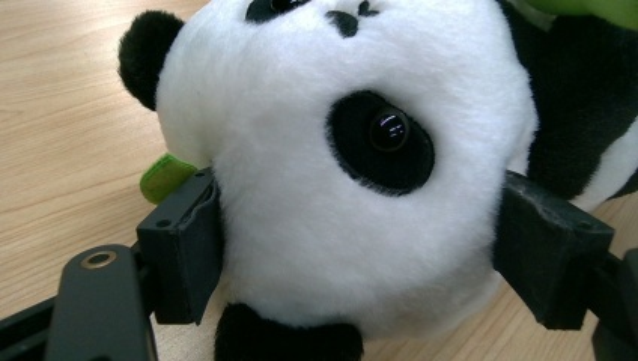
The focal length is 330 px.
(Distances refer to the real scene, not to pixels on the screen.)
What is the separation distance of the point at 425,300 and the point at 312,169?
1.74 inches

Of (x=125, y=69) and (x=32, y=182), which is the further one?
(x=32, y=182)

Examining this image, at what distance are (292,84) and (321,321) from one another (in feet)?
0.192

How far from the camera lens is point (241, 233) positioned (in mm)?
79

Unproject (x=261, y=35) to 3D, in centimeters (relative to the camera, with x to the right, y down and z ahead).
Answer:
(-1.4, -3.6, 8.0)

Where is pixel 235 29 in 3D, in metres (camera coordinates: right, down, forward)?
(-0.022, -0.041, 0.087)

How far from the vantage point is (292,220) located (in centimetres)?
8.0

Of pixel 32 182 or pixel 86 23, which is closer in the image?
pixel 32 182

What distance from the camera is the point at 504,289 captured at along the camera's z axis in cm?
15.6

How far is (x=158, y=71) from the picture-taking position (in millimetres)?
110

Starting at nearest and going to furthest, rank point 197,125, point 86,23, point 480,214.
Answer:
point 480,214 → point 197,125 → point 86,23

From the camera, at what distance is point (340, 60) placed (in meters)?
0.073

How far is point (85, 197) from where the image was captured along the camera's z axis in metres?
0.147

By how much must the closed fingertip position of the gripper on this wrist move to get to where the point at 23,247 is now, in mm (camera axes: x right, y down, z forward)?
(-128, 25, 18)

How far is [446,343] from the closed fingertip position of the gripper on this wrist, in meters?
0.083

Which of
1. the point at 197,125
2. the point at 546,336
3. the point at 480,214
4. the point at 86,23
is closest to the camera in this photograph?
the point at 480,214

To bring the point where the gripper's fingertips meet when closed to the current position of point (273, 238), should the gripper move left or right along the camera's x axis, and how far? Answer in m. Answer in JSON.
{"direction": "left", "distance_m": 0.021}

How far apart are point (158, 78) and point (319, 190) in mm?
72

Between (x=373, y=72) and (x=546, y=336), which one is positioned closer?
(x=373, y=72)

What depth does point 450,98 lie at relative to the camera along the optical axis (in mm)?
76

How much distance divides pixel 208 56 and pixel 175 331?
0.099 metres

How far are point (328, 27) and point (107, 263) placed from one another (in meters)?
0.067

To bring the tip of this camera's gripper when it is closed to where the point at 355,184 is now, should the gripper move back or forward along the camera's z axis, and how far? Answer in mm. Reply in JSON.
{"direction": "back", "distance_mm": 34}

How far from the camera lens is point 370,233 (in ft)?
0.257

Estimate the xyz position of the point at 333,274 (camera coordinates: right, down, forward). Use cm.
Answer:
(0.3, 2.3, 7.9)

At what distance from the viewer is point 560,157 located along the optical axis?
101 mm
